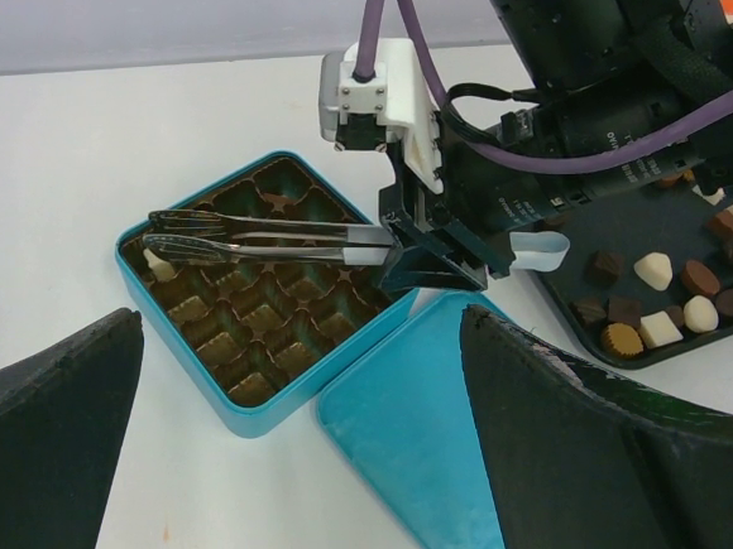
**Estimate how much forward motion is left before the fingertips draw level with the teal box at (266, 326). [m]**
0.154 m

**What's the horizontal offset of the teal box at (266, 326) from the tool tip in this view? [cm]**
left: 3.0 cm

